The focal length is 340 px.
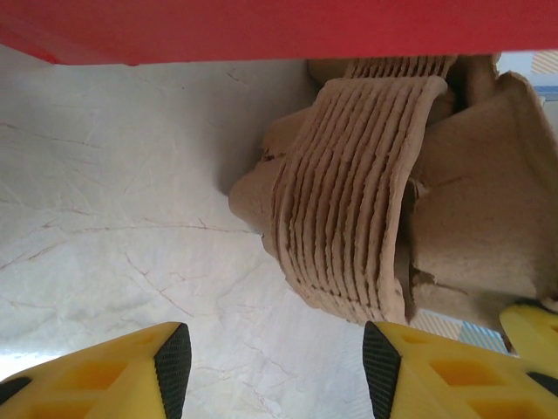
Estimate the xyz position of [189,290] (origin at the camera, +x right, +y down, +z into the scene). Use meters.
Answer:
(-0.046, 0.043, 0.185)

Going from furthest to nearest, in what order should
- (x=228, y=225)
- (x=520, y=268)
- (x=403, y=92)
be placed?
(x=228, y=225)
(x=403, y=92)
(x=520, y=268)

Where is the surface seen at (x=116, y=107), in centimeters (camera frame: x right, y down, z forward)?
(-6.2, -4.0, 13.4)

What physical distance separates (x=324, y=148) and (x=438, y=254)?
0.06 metres

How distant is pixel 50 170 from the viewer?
120 millimetres

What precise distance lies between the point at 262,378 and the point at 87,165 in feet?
0.69

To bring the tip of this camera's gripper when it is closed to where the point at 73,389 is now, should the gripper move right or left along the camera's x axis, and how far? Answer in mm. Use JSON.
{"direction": "left", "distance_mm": 37}

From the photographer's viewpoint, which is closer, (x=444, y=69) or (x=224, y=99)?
(x=444, y=69)

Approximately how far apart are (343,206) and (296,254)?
0.03m

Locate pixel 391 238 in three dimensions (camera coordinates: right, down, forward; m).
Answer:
(0.039, 0.009, 0.115)

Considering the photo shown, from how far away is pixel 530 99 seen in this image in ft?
0.38

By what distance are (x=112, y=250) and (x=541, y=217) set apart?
6.14 inches

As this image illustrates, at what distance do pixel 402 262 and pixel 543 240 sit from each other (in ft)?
0.16

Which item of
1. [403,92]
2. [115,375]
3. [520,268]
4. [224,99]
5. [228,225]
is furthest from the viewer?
[228,225]

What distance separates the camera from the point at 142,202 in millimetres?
152

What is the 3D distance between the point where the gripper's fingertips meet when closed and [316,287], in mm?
51

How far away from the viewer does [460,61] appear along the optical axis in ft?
0.47

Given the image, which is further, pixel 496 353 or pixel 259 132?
pixel 259 132

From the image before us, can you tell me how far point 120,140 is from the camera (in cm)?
13.8

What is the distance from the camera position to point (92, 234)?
137 millimetres

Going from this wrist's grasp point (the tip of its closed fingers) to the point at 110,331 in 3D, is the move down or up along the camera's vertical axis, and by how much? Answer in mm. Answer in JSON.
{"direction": "down", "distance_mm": 19}

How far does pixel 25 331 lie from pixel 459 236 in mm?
159

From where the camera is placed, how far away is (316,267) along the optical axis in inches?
5.32

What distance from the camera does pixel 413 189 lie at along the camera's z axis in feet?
0.44

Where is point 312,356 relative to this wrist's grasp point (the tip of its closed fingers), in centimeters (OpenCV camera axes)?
(3.6, 10.4, 23.3)

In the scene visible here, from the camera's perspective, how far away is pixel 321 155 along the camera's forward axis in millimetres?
133

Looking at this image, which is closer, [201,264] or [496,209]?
[496,209]
